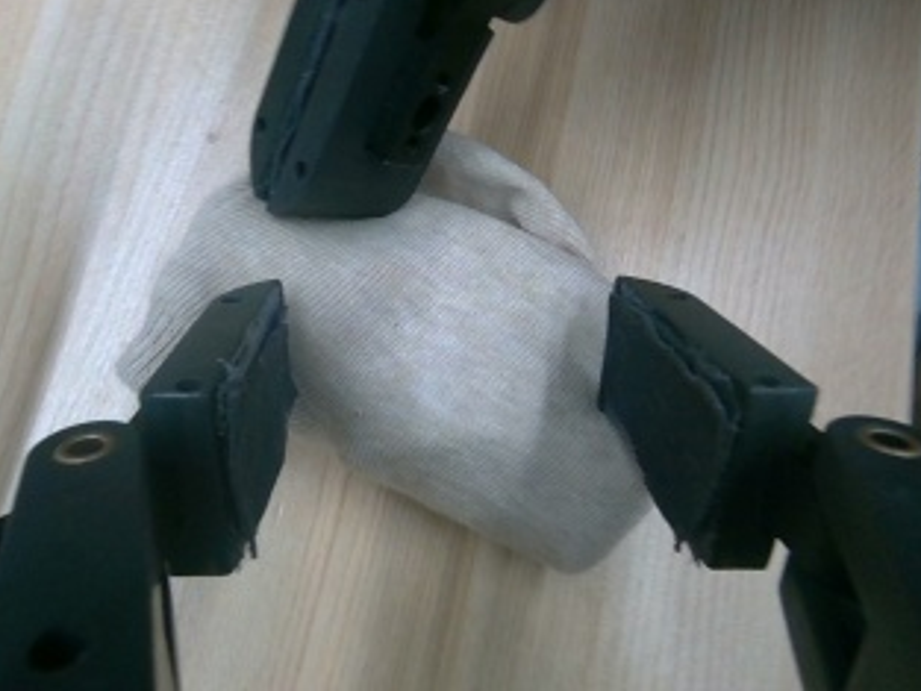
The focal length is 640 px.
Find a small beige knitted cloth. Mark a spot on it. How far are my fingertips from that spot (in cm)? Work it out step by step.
Where the fingertips would meet: at (457, 380), depth ≈ 11.4 cm
Small beige knitted cloth: at (442, 351), depth ≈ 10.6 cm
Forward = object depth - fingertip depth = 10.6 - 11.4 = -0.8 cm
Right of the fingertips ≈ -0.3 cm
Down from the fingertips ≈ -0.5 cm
Total distance = sqrt(forward^2 + right^2 + down^2) = sqrt((-0.8)^2 + (-0.3)^2 + (-0.5)^2) = 1.0 cm
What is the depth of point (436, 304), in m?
0.107
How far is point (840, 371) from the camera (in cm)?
13.4
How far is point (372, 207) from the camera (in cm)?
10.7
